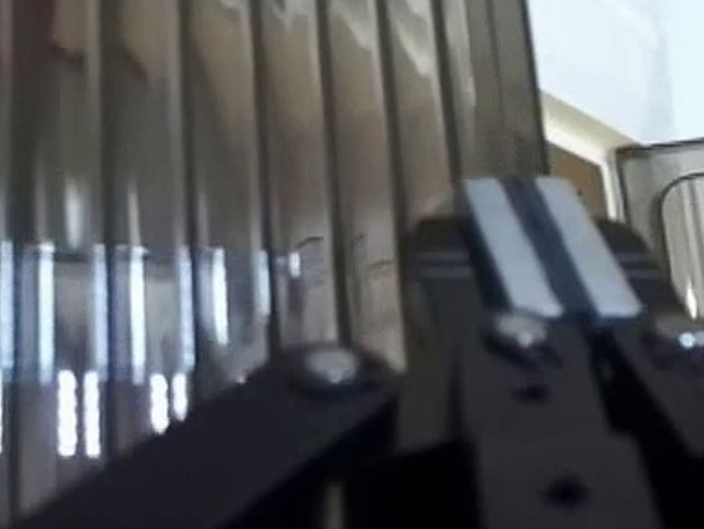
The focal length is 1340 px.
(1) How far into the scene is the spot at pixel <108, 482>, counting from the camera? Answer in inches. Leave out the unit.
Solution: 4.2
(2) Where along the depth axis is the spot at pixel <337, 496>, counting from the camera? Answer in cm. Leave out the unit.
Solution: 11.8
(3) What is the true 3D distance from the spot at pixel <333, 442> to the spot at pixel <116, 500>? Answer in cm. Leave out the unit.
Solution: 1.9
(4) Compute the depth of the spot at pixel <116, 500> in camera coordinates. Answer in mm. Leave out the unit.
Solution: 104
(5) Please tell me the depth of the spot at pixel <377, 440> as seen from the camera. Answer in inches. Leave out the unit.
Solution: 4.7
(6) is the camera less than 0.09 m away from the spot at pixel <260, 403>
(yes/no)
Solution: no
